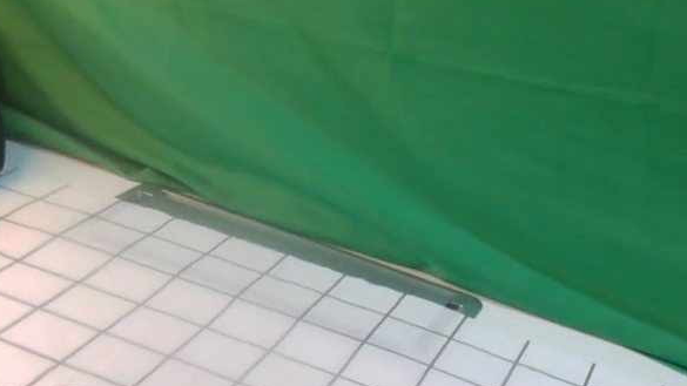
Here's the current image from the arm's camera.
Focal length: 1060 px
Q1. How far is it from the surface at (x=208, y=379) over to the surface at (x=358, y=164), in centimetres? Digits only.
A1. 23

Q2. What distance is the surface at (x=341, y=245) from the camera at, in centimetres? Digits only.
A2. 85

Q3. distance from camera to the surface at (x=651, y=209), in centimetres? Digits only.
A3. 73

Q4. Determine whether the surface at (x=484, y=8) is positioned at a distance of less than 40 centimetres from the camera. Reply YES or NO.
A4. NO

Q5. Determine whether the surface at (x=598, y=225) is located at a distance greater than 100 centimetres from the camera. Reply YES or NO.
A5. NO

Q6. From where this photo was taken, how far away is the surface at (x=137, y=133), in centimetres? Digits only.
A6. 92

